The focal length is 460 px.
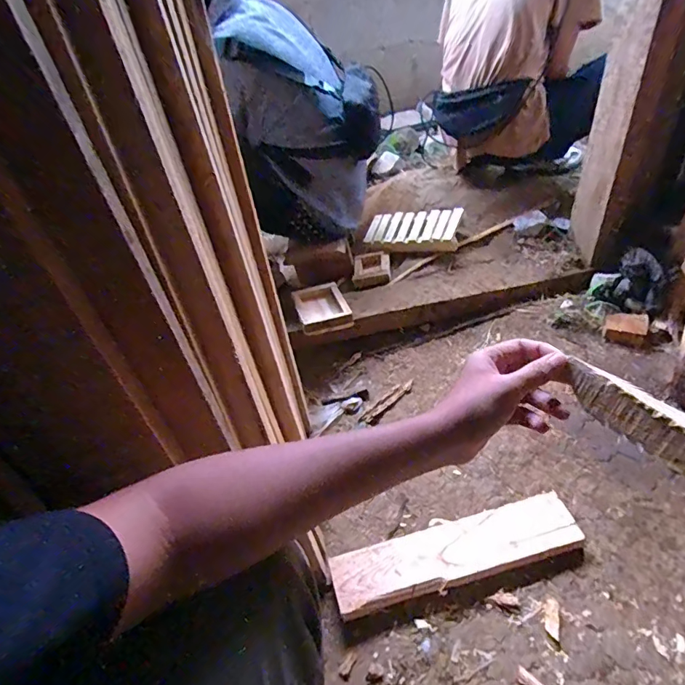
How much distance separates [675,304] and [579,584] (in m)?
0.75

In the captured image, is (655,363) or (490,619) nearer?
(490,619)

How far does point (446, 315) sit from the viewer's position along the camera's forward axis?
1204 millimetres

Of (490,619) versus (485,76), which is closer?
(490,619)

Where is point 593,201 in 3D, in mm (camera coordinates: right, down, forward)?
(638, -359, 1172)

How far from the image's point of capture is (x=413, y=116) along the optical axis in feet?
6.24

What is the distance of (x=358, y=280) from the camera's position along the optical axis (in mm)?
1330

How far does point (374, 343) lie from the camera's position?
117.9 centimetres

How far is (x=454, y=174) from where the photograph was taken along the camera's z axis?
1.46 metres

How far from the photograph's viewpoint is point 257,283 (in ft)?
2.24

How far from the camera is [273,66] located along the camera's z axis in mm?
1006

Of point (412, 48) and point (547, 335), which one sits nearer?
point (547, 335)

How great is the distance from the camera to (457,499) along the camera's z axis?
0.87 meters

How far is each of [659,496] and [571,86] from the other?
1097 mm

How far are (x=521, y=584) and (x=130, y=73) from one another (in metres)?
0.84

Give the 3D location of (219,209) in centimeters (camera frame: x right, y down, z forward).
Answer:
(-15.0, -16.1, 56.1)

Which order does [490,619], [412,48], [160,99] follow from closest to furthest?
[160,99] → [490,619] → [412,48]

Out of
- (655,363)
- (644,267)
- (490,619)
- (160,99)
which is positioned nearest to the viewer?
(160,99)

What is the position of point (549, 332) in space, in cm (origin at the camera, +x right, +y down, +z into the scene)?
(52.2, -2.5, 116.5)

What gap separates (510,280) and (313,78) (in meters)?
0.71

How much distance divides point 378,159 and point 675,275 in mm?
1106

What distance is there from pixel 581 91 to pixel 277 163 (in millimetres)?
882

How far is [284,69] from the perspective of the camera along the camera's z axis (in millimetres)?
1024
